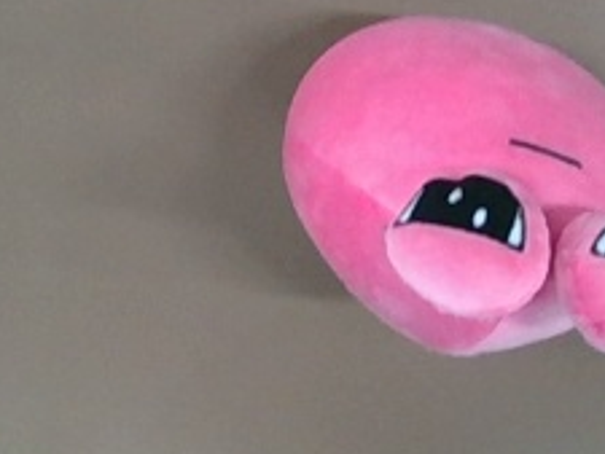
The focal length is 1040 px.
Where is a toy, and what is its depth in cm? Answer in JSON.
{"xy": [469, 173], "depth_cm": 42.8}
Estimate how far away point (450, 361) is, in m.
0.626
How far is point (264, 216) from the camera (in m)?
0.588
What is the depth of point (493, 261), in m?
0.391
